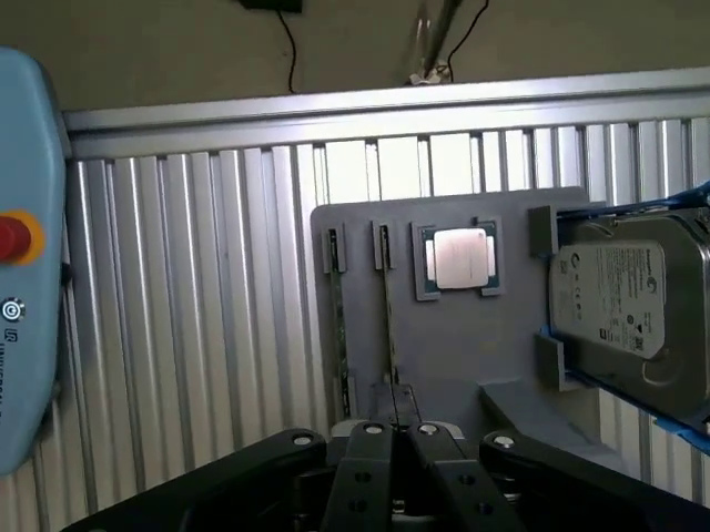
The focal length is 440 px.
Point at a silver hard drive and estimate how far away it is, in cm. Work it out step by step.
Location: (634, 310)
Opposite edges: (629, 215), (629, 397)
Size in the image = 397 - 215 = 182 px
Actual size ≈ 9.8 cm
Distance from the camera = focal length * actual size / size in the image = 440 * 9.8 / 182 = 23.7 cm
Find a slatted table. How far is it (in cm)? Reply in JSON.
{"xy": [200, 334], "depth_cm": 33.6}
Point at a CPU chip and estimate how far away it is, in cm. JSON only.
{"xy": [460, 256], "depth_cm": 31.1}
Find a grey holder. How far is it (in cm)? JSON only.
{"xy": [444, 343], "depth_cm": 32.7}
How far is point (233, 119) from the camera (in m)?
0.330
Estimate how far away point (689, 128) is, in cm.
33.2
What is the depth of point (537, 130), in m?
0.329
